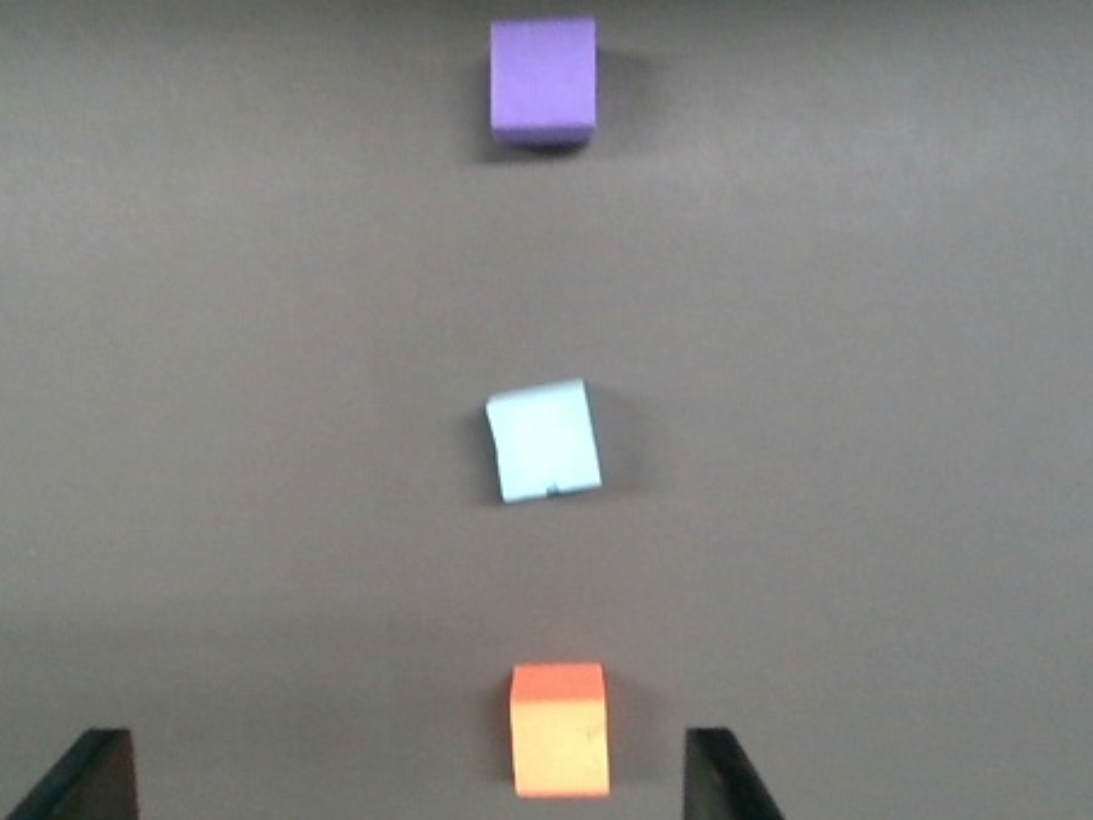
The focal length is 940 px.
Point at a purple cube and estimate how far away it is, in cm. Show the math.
Location: (540, 59)
Edge pixels: (544, 20), (544, 146)
Size in pixels = 146 - 20 = 126 px
Physical size ~ 7.2 cm
Distance = focal length * physical size / size in pixels = 940 * 7.2 / 126 = 53.7 cm
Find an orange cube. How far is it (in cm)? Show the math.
Location: (557, 695)
Edge pixels: (559, 663), (559, 797)
Size in pixels = 797 - 663 = 134 px
Physical size ~ 8.6 cm
Distance = focal length * physical size / size in pixels = 940 * 8.6 / 134 = 60.3 cm
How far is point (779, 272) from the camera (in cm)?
60.5
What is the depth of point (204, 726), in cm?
68.7
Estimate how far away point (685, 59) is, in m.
0.595
